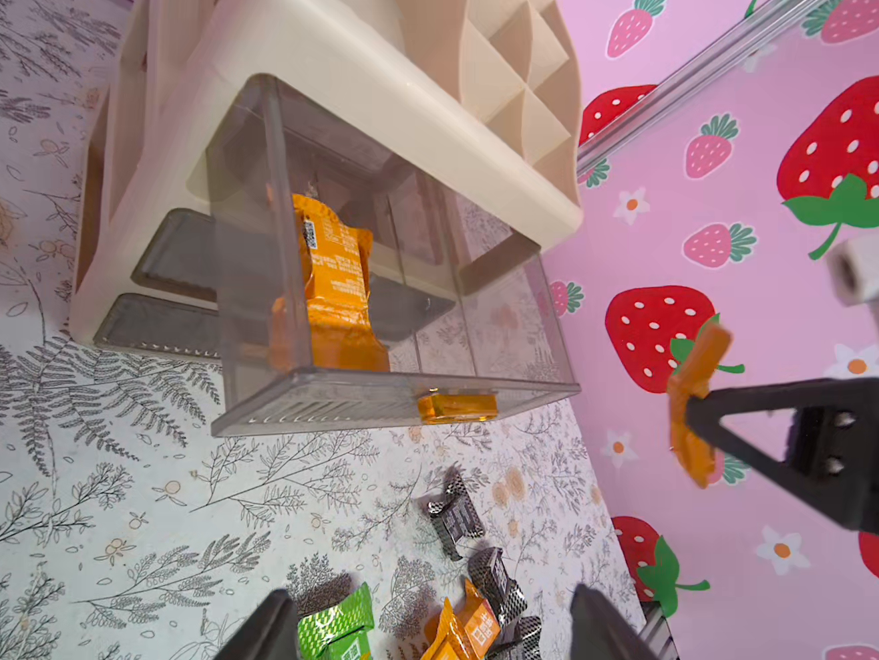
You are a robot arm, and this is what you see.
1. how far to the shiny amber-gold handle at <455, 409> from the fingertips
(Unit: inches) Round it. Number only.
5
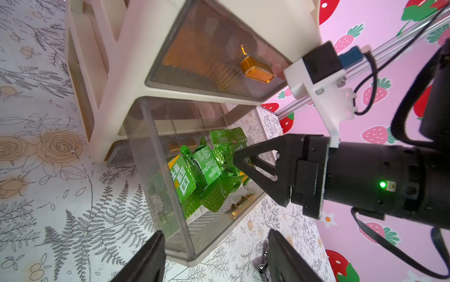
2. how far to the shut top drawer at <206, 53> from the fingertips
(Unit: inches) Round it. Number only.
4
